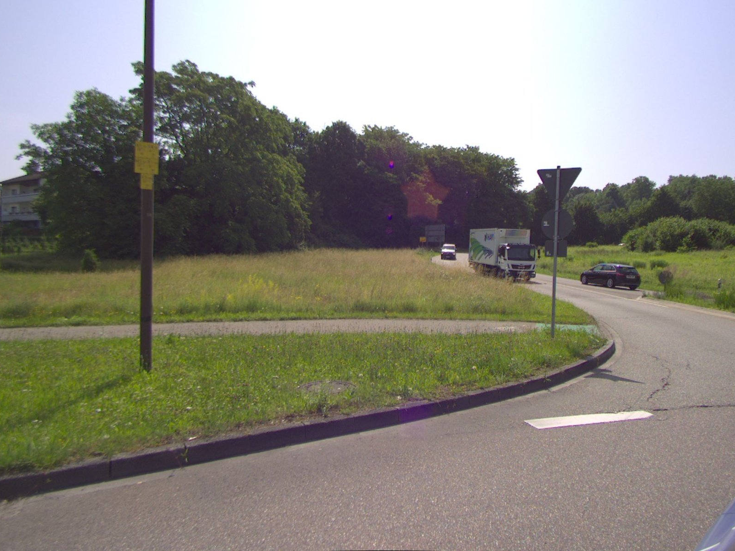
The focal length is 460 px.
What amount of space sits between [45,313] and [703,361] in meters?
14.0

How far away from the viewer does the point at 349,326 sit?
33.3 feet

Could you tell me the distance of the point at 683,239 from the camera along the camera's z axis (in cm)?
5238

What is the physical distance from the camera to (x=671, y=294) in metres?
19.1

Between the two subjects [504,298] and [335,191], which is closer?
[504,298]

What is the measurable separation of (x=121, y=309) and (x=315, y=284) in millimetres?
8841

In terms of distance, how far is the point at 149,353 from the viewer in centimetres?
716

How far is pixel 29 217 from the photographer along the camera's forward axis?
7095 centimetres

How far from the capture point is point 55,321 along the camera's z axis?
11090 mm

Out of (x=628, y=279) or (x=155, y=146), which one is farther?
(x=628, y=279)

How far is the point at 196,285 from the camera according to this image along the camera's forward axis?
60.0 feet

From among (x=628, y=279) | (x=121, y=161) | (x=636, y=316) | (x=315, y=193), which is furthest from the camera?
(x=315, y=193)

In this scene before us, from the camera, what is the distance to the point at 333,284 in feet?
62.9

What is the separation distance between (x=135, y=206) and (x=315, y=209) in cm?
3067

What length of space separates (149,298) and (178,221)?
3156 cm

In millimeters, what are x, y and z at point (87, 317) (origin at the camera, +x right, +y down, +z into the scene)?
(-6912, 991, 11592)

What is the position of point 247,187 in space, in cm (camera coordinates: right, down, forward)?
(-1421, -1002, 5456)

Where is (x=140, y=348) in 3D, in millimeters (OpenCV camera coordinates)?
(-3713, 1147, 7657)

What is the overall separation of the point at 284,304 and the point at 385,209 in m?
66.5

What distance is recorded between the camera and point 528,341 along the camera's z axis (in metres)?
7.69

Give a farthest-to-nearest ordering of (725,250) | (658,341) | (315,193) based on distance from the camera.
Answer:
(315,193) → (725,250) → (658,341)

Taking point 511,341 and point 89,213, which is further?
point 89,213

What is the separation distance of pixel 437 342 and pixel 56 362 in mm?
6128
